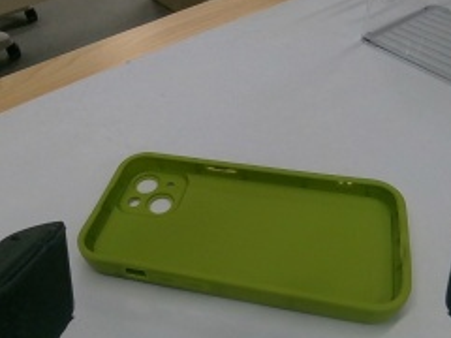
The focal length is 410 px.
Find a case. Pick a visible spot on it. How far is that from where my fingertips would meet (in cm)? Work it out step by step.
Where the fingertips would meet: at (251, 239), depth ≈ 11.4 cm
Case: at (248, 233), depth ≈ 20.7 cm
Forward = object depth - fingertip depth = 20.7 - 11.4 = 9.3 cm
Right of the fingertips ≈ 0.7 cm
Down from the fingertips ≈ 0.4 cm
Total distance = √(forward² + right² + down²) = √(9.3² + 0.7² + 0.4²) = 9.3 cm
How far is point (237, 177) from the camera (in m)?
0.231
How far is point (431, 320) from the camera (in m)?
0.171
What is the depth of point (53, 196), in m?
0.239
